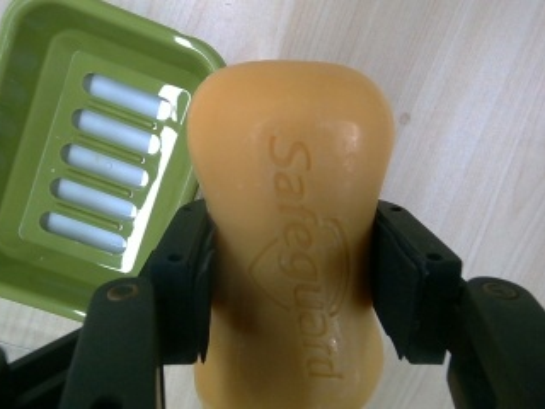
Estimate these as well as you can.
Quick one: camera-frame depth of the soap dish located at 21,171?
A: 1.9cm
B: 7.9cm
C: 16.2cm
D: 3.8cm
C

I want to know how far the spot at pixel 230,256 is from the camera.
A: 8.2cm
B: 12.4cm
A

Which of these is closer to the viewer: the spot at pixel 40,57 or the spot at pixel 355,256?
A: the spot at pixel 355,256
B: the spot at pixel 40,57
A

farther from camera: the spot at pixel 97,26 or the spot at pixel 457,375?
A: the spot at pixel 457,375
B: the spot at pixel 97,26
B

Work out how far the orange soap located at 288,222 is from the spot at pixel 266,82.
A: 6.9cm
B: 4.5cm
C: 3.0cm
C

